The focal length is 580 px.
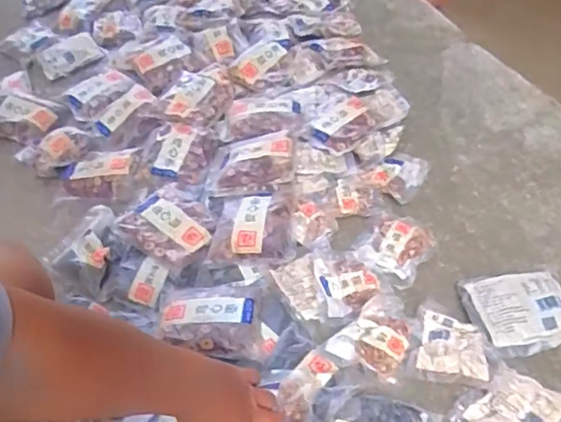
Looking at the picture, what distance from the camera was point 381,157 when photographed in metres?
1.010

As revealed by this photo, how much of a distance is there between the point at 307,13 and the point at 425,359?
2.752ft

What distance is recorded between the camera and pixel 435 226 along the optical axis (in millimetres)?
925

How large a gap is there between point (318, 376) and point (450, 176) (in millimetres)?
433

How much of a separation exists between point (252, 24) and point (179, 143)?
38.4cm

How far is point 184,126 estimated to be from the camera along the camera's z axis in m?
1.084

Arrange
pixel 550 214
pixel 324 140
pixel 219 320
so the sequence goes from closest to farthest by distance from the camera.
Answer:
pixel 219 320 < pixel 550 214 < pixel 324 140

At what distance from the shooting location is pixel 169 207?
96.0 centimetres

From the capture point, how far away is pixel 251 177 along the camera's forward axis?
0.970 meters

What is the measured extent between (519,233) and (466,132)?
0.749 feet

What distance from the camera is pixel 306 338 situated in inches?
31.46

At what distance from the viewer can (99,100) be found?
1.201 meters

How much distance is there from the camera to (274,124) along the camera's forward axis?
1.037 metres

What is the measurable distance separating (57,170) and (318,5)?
67.9 centimetres

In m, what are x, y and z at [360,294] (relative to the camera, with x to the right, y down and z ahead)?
(0.115, 0.121, 0.843)

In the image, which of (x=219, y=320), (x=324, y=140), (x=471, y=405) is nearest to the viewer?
(x=471, y=405)

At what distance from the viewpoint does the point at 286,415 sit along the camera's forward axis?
27.09 inches

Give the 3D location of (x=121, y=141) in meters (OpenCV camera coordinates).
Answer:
(-0.302, -0.132, 1.094)

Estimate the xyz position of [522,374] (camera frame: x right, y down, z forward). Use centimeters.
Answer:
(30.2, 20.4, 73.8)

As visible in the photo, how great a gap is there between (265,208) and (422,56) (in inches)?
20.38

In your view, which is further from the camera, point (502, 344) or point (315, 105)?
point (315, 105)

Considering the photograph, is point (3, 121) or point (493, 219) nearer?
point (493, 219)

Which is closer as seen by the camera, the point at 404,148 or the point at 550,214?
the point at 550,214
